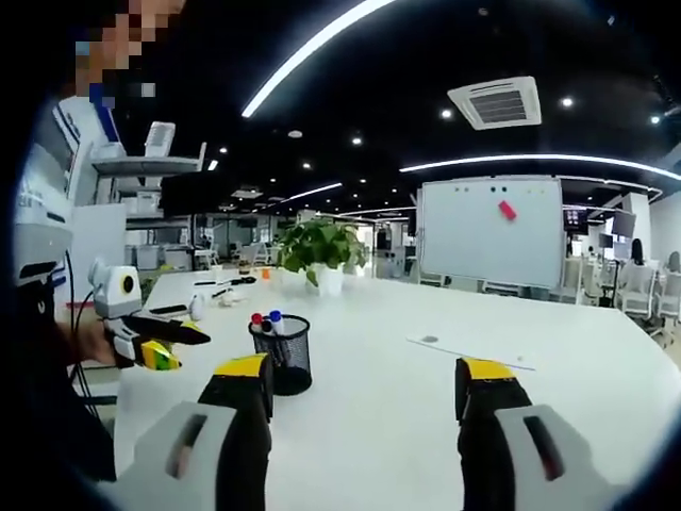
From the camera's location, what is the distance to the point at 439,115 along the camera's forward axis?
2392 millimetres

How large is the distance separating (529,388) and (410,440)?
21.7 cm

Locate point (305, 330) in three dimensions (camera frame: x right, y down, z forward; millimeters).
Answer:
(-68, 93, 286)

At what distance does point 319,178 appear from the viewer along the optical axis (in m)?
4.919

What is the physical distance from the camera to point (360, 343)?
461 millimetres

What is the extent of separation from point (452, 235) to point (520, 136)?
110.24 inches

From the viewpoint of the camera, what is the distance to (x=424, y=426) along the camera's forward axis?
20.7cm

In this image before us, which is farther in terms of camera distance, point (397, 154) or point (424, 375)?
point (397, 154)

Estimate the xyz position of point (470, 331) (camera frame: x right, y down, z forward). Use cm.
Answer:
(29.0, 17.9, 49.9)

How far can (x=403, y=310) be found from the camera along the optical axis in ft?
2.313

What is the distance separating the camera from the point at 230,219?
4740 mm

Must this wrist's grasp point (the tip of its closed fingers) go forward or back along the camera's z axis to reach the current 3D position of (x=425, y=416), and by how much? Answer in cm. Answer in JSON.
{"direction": "forward", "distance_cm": 9.8}

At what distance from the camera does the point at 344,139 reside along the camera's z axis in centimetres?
331.9

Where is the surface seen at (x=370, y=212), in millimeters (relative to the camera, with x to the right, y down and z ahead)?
(335, -1145, 5213)

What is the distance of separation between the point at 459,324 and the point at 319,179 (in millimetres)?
4984

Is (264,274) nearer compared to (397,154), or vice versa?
(264,274)

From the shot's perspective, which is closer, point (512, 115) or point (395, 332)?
point (395, 332)

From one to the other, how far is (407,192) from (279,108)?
3.554 m

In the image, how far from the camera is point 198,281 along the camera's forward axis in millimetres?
1028

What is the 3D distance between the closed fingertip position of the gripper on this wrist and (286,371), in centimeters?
19.8

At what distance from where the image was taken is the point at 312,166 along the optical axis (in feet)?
14.202

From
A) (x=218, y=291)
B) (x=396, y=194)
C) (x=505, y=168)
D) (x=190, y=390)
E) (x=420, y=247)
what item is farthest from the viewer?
(x=396, y=194)

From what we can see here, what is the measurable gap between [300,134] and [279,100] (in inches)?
36.35

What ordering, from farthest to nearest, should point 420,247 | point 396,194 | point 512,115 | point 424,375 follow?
point 396,194
point 512,115
point 420,247
point 424,375

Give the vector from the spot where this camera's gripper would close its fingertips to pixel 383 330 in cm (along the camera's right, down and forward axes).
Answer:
(5.6, 11.7, 40.9)

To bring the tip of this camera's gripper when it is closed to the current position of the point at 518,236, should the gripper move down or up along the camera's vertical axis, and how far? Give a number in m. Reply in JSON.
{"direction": "up", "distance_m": 0.187}

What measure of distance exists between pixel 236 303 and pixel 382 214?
4.760 meters
